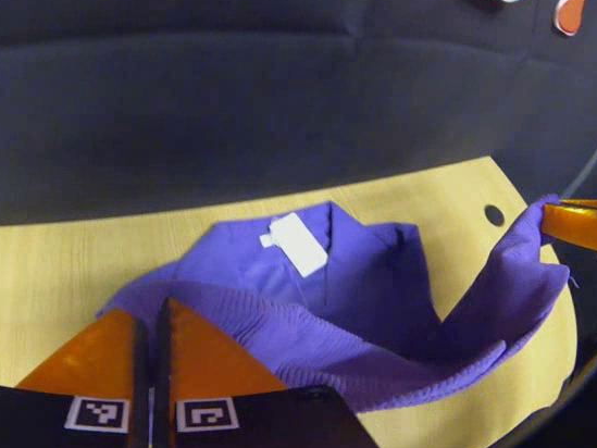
[INFO] the spot at pixel 152,257 or the spot at pixel 13,352 in front: The spot at pixel 13,352.
[INFO] nearer the camera, the spot at pixel 10,294 or the spot at pixel 194,17: The spot at pixel 194,17.
[INFO] lens-to-spot at pixel 301,200 distance: 53 centimeters.
[INFO] viewer distance to the spot at pixel 66,197: 32 centimeters.
